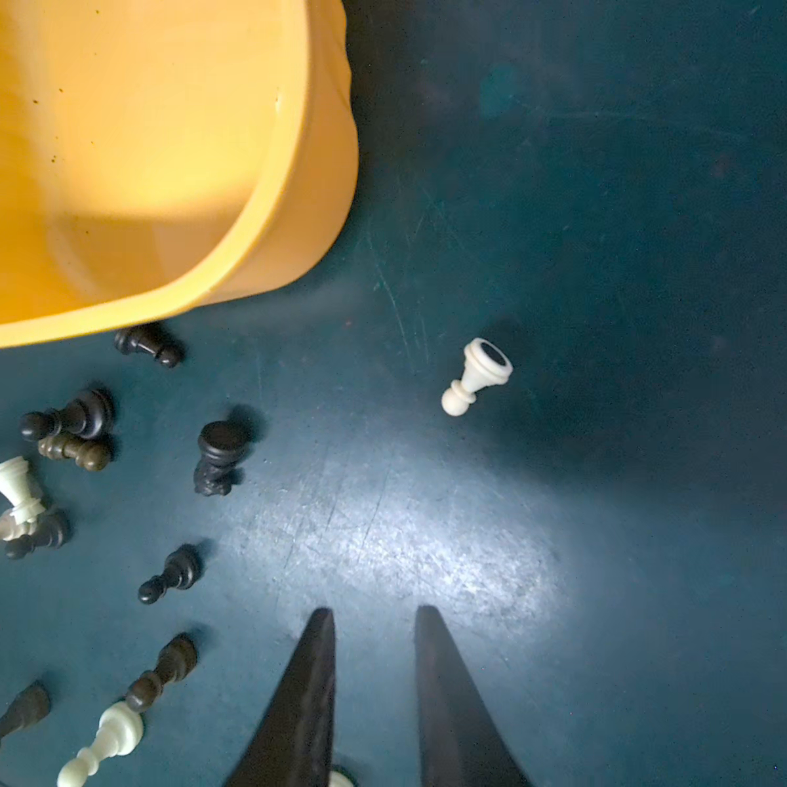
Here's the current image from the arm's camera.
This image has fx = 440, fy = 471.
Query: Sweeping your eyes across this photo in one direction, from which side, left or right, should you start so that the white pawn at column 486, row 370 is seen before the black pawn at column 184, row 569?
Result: right
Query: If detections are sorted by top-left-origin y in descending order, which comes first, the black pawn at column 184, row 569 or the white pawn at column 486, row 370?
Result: the black pawn
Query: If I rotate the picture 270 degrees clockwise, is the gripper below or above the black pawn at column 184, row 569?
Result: above
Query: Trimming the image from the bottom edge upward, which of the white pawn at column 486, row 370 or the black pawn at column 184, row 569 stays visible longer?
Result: the white pawn
